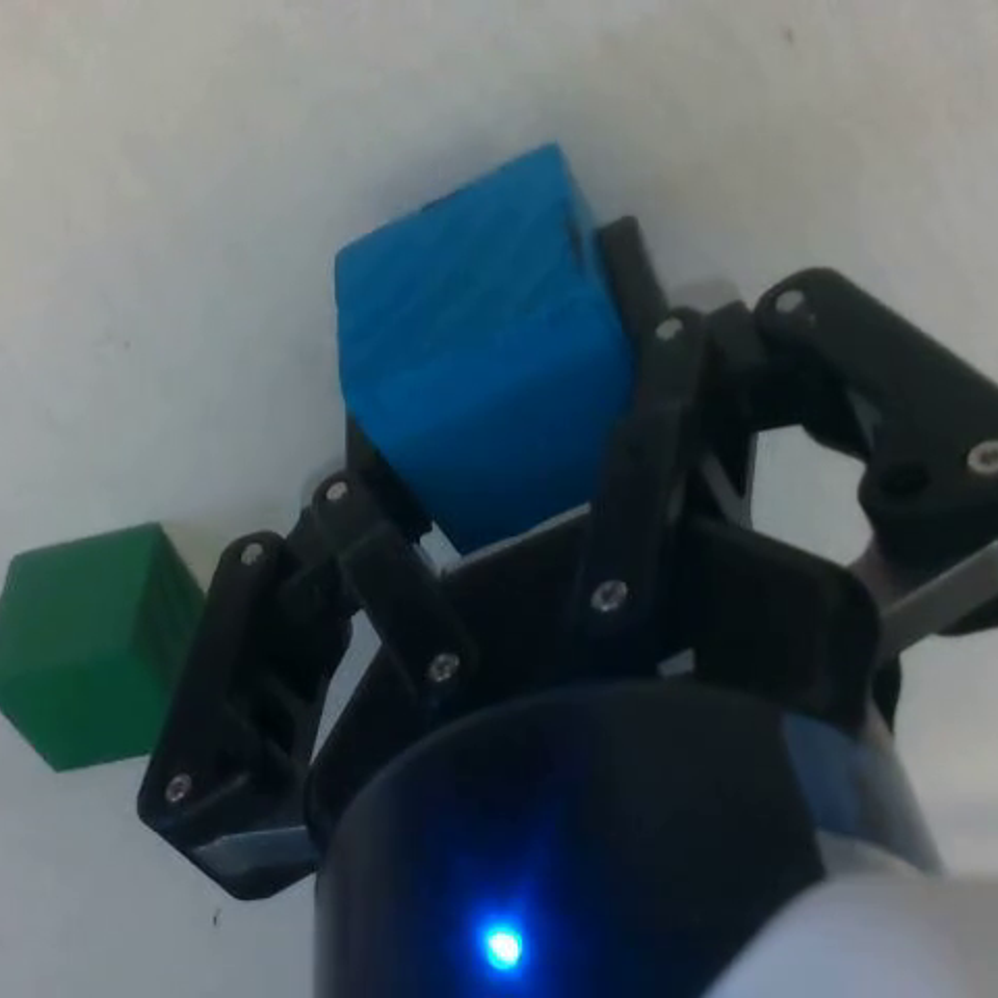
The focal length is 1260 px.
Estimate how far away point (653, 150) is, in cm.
29.2
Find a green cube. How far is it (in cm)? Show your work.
Location: (94, 622)
Opposite edges: (48, 760), (124, 531)
Size in pixels = √((124 − 48)² + (760 − 531)²) = 241 px
True size ≈ 7.2 cm
Distance from the camera = focal length × true size / size in pixels = 1260 × 7.2 / 241 = 37.6 cm
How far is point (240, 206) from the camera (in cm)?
30.5
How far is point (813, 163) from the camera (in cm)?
29.3
